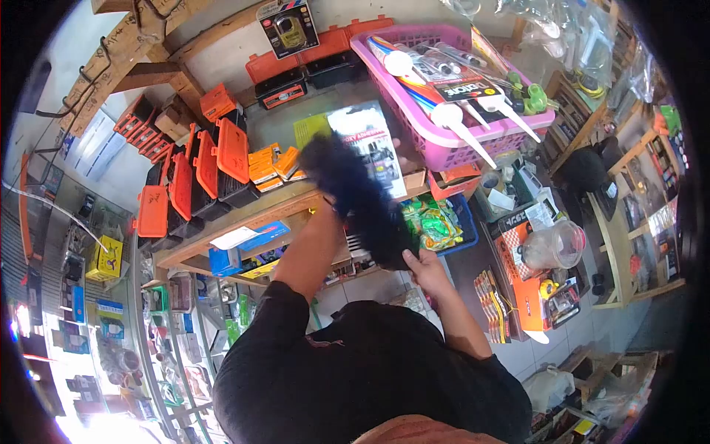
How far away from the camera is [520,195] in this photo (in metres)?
0.726

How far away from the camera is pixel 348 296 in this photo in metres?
1.534

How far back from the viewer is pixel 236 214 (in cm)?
45.9

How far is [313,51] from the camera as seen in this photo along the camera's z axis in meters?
0.485

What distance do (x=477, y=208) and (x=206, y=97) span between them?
0.995 m

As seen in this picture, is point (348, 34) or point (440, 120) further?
point (348, 34)

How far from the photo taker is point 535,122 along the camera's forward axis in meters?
0.251

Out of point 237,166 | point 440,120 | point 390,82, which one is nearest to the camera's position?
point 440,120

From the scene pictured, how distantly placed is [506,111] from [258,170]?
1.421ft

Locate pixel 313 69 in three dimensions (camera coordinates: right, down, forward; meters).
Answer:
(-0.092, -0.439, 0.524)

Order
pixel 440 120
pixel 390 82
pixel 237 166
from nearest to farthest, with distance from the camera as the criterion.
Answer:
pixel 440 120, pixel 390 82, pixel 237 166

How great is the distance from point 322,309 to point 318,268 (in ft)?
4.100

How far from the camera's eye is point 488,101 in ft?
0.868

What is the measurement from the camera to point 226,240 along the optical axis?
18.71 inches

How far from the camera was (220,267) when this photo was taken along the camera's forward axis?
0.659 meters

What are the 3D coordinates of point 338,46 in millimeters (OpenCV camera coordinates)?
(-22, -498, 486)

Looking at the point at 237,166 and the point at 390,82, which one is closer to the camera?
the point at 390,82

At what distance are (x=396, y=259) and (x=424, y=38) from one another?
58.3 cm

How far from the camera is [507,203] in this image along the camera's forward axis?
2.168ft

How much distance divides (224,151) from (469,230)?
842 mm

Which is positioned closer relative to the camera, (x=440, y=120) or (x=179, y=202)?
(x=440, y=120)

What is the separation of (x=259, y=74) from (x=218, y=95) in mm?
131

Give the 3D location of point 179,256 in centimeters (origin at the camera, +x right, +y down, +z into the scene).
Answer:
(-45.0, 8.3, 49.0)
